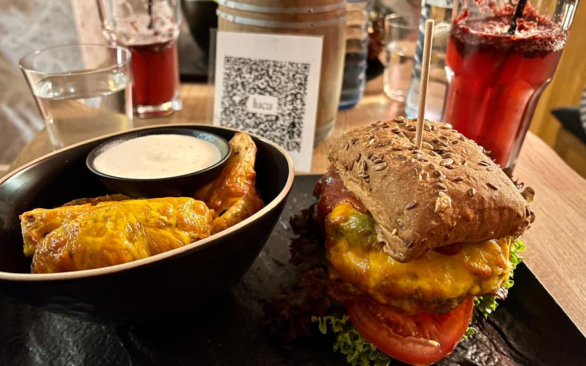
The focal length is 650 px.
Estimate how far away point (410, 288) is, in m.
0.34
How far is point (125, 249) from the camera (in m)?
0.31
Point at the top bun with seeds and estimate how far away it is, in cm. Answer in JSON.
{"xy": [428, 187], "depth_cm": 33.4}
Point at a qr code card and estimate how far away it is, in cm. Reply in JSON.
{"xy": [269, 88], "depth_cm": 53.6}
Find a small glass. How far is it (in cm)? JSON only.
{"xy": [80, 91], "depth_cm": 53.2}
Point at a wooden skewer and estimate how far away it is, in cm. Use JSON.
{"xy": [424, 80], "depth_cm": 34.5}
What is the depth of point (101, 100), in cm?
53.9
